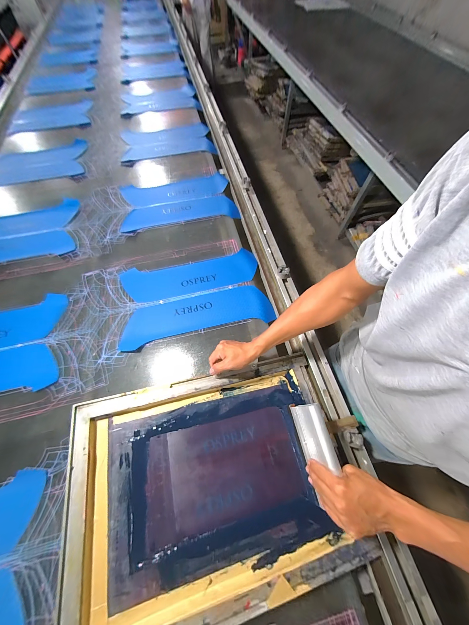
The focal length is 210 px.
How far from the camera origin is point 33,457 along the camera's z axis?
50.1cm

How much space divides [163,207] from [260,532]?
1058 mm

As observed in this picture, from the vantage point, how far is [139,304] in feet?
2.251

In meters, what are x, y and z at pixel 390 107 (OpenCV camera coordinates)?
(0.878, -1.155, 1.158)

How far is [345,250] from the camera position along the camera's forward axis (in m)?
1.684

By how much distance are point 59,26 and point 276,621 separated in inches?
125.04

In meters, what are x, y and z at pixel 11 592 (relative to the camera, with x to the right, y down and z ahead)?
(-0.446, 0.560, 0.411)

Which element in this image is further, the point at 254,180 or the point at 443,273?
the point at 254,180

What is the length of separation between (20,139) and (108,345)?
125.1 centimetres

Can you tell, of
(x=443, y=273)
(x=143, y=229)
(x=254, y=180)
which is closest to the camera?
(x=443, y=273)

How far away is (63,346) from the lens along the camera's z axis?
62.1 cm

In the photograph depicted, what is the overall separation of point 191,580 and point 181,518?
0.093 metres

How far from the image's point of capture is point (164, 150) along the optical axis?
102.9 cm

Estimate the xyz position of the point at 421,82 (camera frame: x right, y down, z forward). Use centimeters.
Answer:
(113.0, -139.4, 124.3)

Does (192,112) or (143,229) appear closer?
(143,229)

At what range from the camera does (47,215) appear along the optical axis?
0.835 metres

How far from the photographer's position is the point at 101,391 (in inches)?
22.34

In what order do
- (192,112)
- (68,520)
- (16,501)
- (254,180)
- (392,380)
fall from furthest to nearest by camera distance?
(254,180) > (192,112) > (16,501) > (68,520) > (392,380)

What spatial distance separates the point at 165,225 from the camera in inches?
32.98

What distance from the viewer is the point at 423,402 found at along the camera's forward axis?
0.310 metres

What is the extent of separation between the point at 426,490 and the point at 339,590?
0.977 metres

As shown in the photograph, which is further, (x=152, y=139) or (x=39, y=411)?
(x=152, y=139)

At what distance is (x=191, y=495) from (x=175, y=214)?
0.919m
